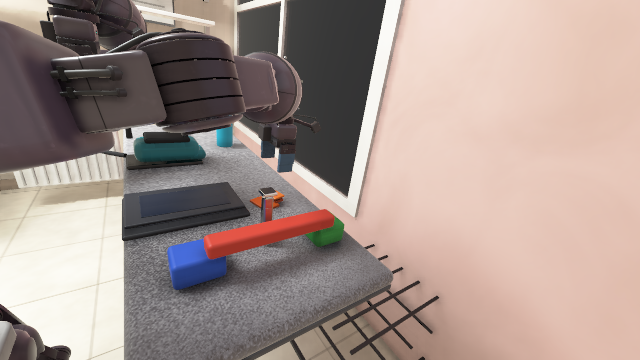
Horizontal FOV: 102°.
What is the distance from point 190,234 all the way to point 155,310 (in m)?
0.191

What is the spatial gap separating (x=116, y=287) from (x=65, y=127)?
1.612 meters

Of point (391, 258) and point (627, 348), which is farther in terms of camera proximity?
point (391, 258)

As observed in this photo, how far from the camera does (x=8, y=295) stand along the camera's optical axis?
1284 mm

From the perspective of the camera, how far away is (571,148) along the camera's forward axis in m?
0.668

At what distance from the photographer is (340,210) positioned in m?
1.498

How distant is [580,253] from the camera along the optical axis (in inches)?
26.67

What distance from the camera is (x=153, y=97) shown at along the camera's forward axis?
250 millimetres

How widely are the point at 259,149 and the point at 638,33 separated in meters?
2.215

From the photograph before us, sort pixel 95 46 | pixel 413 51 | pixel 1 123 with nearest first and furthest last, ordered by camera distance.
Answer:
pixel 1 123
pixel 95 46
pixel 413 51

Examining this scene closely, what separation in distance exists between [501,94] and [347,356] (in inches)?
49.24

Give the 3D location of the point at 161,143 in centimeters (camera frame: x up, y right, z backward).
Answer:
(11.7, -50.8, -83.5)

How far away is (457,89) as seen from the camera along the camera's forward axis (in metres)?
0.883

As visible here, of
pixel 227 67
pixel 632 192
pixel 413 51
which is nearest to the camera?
pixel 227 67

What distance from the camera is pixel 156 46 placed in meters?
0.241

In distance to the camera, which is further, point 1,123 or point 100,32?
point 100,32

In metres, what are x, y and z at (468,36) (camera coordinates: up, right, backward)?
(0.460, 0.476, -0.836)

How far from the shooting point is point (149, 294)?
41.3 cm

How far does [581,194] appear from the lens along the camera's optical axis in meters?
0.663

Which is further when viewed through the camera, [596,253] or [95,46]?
[596,253]

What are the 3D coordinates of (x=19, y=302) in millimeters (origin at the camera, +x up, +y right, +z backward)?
(-592, -1452, -1259)

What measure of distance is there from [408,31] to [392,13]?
106mm

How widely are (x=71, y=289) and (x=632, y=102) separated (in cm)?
226.4
